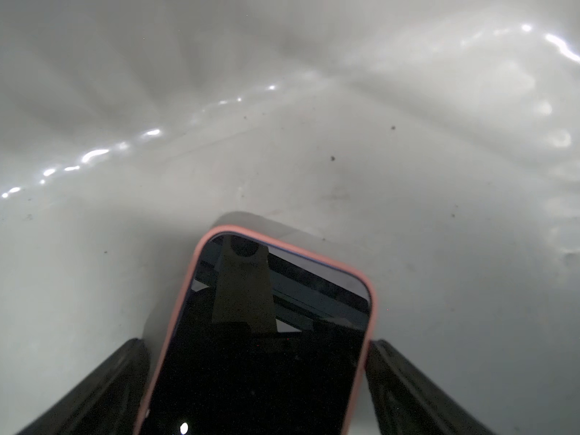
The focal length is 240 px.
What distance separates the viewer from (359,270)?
0.103 meters

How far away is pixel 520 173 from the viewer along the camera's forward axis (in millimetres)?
118

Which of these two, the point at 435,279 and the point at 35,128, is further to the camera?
the point at 435,279

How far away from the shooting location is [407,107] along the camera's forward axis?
0.366 ft

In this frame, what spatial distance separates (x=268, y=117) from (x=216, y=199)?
38 mm

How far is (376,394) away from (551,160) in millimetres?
120

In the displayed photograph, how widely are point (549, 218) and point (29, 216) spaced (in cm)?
21.3

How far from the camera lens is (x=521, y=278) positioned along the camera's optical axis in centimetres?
11.5

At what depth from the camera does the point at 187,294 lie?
87 mm

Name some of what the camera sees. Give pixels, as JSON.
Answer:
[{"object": "pink-cased phone", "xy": [261, 339]}]

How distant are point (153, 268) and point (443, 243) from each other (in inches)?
4.71

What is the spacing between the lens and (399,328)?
0.344 feet

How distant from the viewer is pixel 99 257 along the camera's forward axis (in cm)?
8.6

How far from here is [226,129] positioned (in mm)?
97

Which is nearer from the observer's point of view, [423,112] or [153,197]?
[153,197]

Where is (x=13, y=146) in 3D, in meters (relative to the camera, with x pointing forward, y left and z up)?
(0.071, 0.093, 0.022)

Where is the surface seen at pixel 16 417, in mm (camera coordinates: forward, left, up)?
(78, 100, -69)
